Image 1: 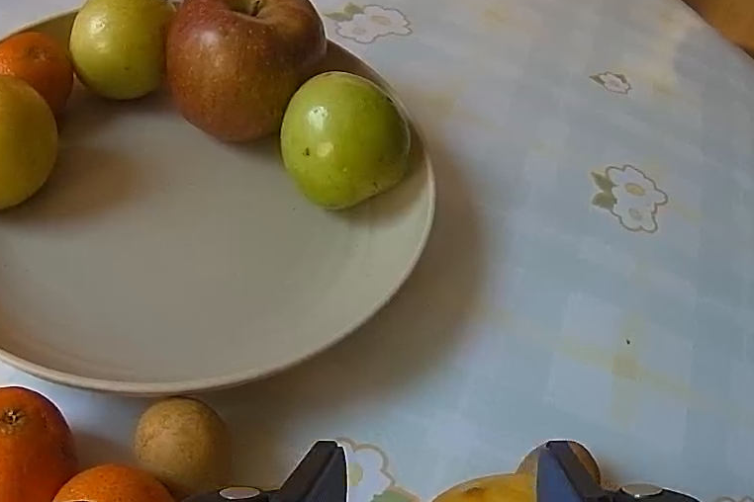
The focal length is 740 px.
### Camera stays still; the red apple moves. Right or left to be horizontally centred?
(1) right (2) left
(1) right

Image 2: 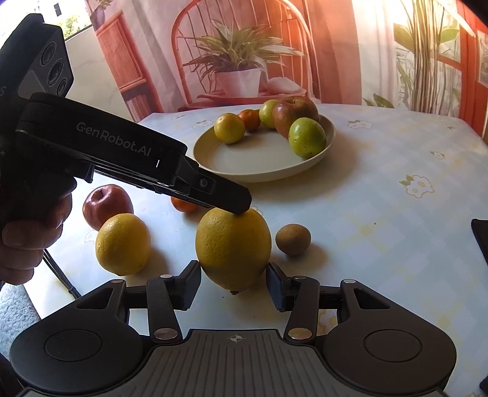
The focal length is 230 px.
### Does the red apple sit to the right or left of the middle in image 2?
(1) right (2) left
(2) left

